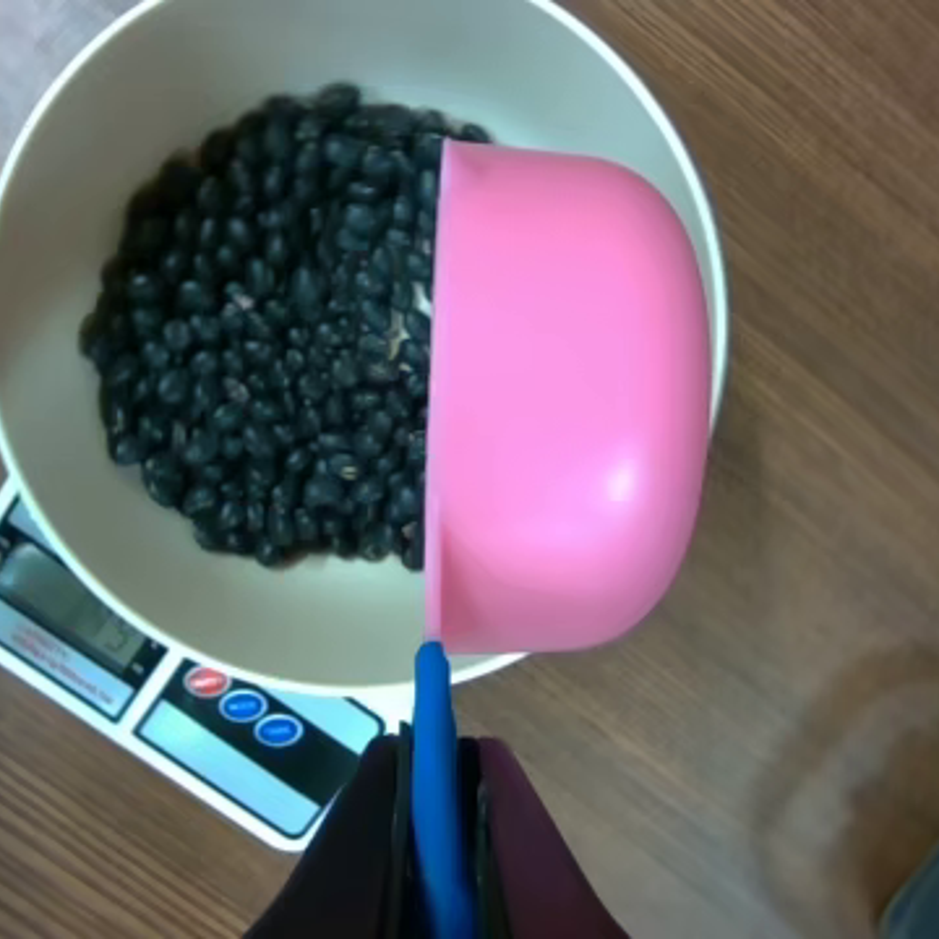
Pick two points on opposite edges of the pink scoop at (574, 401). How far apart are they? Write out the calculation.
True size ≈ 3.7 cm
Endpoints: (432, 395), (709, 407)
Apparent size = √((709 − 432)² + (407 − 395)²) = 277 px
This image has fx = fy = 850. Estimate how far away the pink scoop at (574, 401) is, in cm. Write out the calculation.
Depth = focal length × true size / apparent size = 850 × 3.7 / 277 = 11.4 cm
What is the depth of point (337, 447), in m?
0.241
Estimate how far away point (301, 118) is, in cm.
22.7
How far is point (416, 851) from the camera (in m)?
0.072
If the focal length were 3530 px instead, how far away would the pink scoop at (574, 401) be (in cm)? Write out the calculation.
Depth = focal length × true size / apparent size = 3530 × 3.7 / 277 = 47.2 cm
